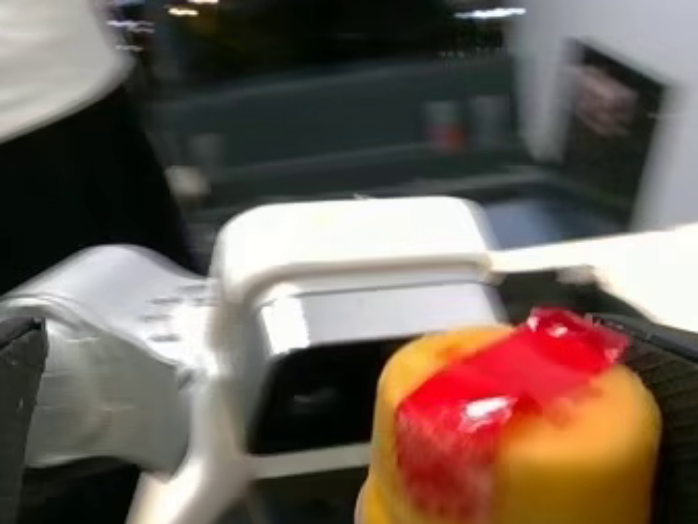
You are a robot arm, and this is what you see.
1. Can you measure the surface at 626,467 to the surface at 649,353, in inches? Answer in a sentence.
It's about 0.6 inches.
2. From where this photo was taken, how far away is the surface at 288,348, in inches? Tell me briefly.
4.7 inches, roughly.
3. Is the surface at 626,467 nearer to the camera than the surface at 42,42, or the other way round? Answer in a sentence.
The nearer one is the surface at 626,467.
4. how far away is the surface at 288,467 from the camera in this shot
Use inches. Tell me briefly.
Estimated at 5.9 inches.
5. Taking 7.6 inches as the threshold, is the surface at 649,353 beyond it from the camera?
No
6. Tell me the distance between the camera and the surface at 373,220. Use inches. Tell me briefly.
Around 5.2 inches.
